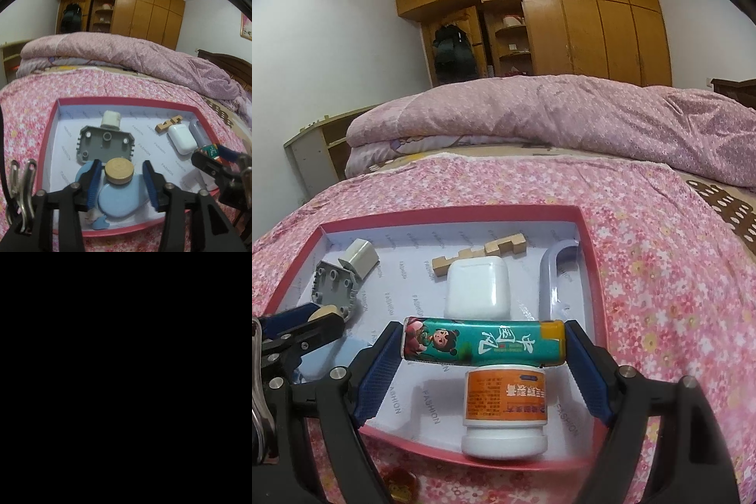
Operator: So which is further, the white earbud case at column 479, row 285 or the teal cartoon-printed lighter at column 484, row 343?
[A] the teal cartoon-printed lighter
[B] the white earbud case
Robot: B
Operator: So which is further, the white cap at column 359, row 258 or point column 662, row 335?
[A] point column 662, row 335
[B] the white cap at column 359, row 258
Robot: B
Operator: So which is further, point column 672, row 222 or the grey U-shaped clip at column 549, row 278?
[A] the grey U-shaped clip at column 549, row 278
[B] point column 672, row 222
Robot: B
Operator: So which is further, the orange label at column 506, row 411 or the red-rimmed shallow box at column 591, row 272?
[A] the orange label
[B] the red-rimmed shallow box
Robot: B
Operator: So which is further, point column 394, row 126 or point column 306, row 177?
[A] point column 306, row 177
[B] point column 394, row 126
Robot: A
